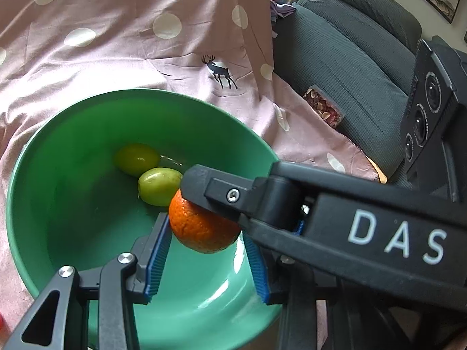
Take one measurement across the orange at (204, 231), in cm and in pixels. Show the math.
True size: about 3.6 cm
Edge pixels: (168, 209), (228, 245)
Apparent size = sqrt((228 - 168)^2 + (245 - 209)^2) = 70 px
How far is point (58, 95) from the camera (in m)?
0.22
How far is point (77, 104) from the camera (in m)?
0.13
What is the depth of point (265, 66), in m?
0.51
